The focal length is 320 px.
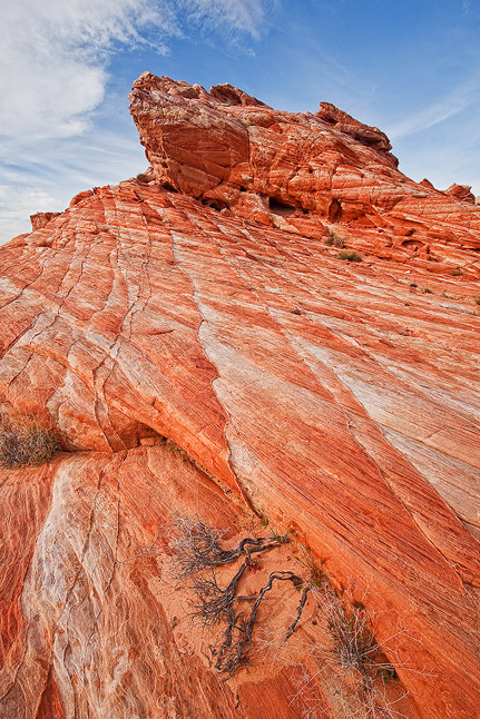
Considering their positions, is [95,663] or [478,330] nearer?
[95,663]

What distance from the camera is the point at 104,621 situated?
353 cm

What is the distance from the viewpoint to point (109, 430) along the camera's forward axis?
5.97 meters

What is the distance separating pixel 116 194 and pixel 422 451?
68.6 feet

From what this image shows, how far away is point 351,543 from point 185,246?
1304 centimetres

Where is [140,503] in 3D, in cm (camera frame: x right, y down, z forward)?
(-160, 233, 502)

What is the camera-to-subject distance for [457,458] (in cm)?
484

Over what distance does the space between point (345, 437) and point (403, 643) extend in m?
2.46

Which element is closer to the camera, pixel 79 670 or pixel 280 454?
pixel 79 670

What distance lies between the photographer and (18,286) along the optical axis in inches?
370

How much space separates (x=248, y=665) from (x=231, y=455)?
2353 mm

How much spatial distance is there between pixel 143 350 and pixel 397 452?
16.8 ft

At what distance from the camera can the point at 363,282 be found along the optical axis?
1420 cm

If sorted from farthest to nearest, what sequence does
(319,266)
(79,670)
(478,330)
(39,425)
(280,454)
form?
(319,266)
(478,330)
(39,425)
(280,454)
(79,670)

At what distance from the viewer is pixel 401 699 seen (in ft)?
9.65

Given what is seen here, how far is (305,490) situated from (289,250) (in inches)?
600

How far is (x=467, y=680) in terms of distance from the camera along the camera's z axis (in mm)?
2842

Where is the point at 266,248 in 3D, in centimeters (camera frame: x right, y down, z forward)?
(129, -550, 1655)

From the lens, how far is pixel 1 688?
2.94 metres

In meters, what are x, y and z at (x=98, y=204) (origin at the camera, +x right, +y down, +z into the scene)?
(-7.77, -8.44, 17.77)

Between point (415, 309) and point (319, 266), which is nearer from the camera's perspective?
point (415, 309)

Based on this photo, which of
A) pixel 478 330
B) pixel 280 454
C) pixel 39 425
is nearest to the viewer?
pixel 280 454

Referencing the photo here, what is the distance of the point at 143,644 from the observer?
339 centimetres
